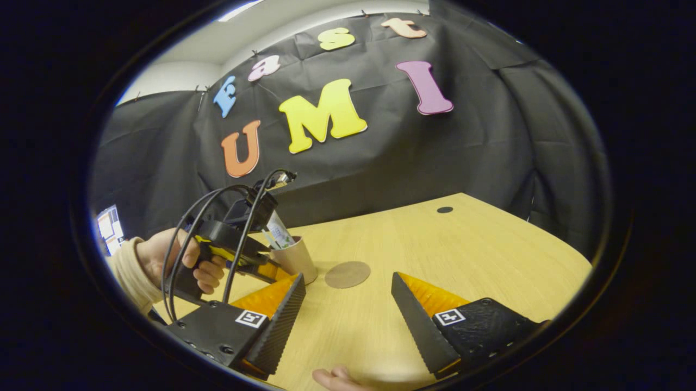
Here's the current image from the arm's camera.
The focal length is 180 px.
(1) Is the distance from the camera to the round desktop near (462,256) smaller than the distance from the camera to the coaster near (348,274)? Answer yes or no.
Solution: Yes.
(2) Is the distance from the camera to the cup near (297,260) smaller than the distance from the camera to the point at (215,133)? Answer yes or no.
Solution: Yes.
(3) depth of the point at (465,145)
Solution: Its depth is about 0.519 m.
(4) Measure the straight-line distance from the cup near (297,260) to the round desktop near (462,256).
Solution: Just about 0.307 m.
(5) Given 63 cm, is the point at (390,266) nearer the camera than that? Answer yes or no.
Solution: Yes.
